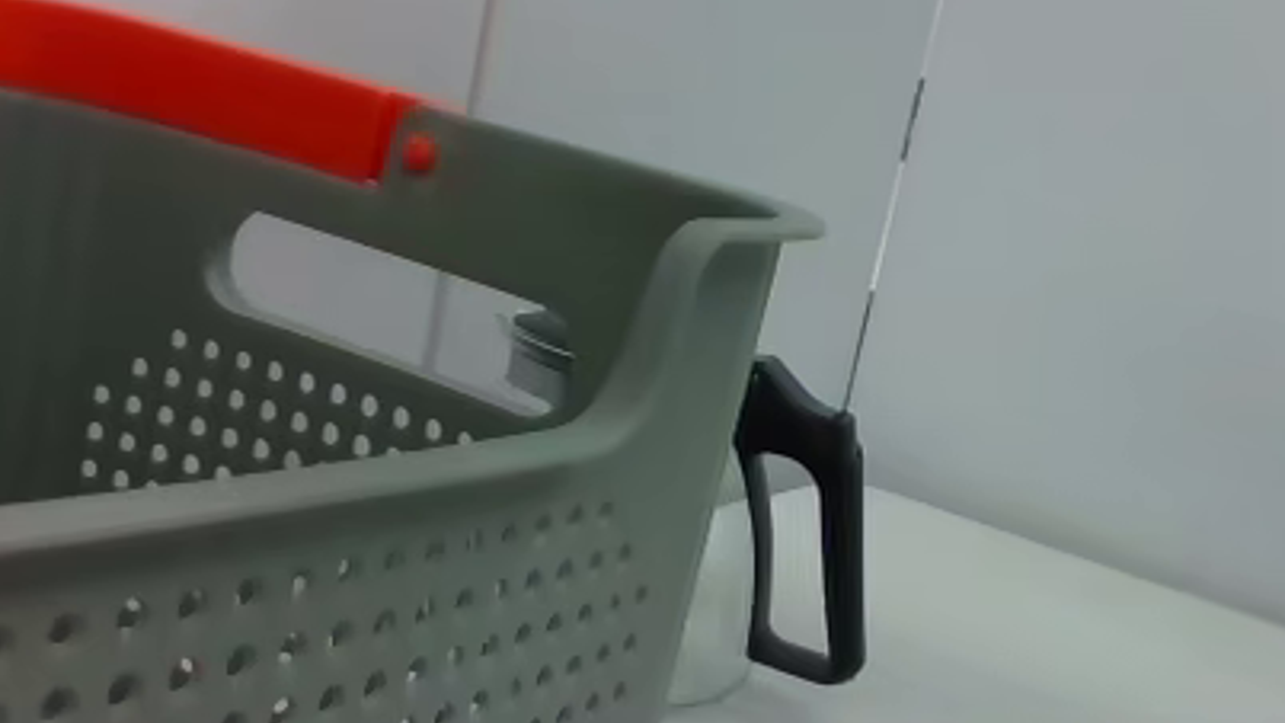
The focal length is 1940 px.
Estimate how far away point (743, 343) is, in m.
0.377
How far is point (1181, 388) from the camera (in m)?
0.960
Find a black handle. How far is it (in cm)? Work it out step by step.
Location: (784, 420)
Edges: (797, 381), (803, 679)
Apparent size = √((803 - 797)² + (679 - 381)²) = 298 px
Physical size ≈ 10.2 cm
Distance from the camera = focal length × physical size / apparent size = 1940 × 10.2 / 298 = 66.4 cm
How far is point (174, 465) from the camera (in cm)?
50.0
